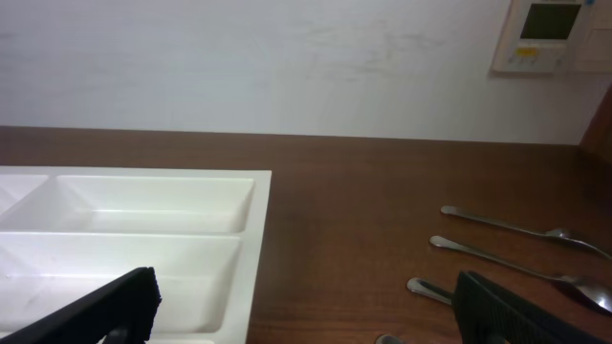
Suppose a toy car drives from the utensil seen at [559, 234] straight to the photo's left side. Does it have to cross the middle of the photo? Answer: yes
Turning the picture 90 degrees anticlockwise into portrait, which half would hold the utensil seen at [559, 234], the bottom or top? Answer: top
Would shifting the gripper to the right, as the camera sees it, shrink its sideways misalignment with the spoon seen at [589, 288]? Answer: yes
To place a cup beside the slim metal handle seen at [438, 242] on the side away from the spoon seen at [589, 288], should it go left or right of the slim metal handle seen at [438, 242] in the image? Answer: left
